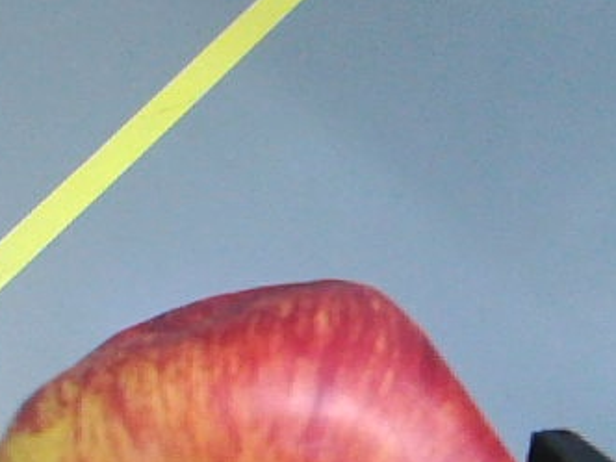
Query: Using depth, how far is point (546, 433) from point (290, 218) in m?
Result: 1.15m
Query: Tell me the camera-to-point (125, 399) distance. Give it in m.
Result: 0.09m
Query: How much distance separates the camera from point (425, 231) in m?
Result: 1.25m
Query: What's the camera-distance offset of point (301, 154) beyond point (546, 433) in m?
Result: 1.19m
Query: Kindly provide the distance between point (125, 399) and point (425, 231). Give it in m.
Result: 1.17m
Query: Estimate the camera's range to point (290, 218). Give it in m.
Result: 1.27m
